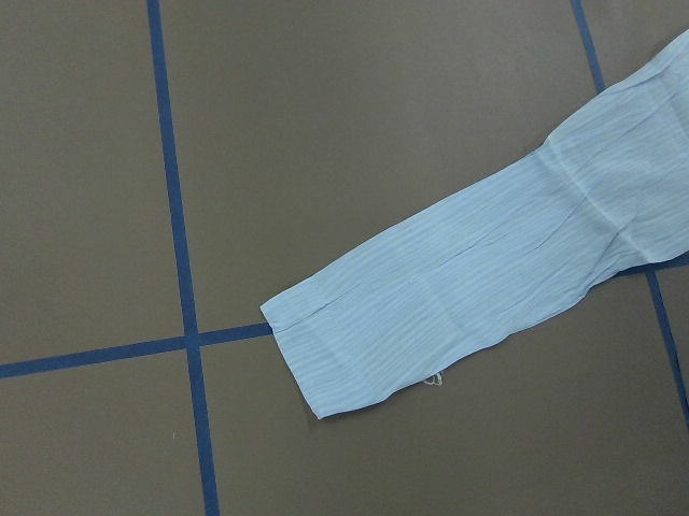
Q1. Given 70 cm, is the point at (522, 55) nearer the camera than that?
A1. Yes

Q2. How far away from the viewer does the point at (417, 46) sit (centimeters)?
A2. 46.0 cm

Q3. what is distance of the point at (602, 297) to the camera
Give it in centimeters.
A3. 43.7 cm

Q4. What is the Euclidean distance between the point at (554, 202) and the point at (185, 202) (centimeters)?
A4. 31.8 cm

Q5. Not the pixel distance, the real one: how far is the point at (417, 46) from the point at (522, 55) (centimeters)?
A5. 10.3 cm

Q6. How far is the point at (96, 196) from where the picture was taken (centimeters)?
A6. 39.6 cm

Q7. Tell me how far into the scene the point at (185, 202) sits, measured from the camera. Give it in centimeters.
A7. 40.4 cm

